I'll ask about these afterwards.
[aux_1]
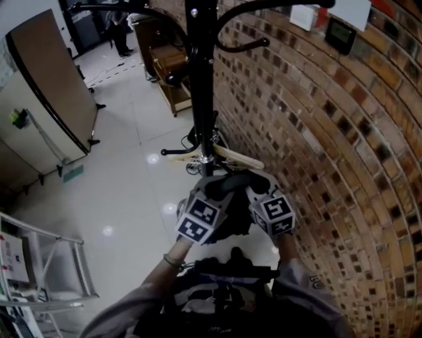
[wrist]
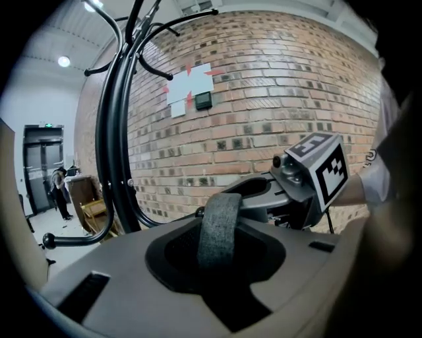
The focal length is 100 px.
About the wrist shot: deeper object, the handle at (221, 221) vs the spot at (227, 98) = the spot at (227, 98)
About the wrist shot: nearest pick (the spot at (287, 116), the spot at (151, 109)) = the spot at (287, 116)
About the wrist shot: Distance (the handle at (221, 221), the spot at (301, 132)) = 542 millimeters
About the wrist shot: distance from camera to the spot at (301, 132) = 363 millimeters
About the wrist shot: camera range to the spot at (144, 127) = 585 millimeters
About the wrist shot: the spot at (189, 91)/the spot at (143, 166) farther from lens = the spot at (143, 166)
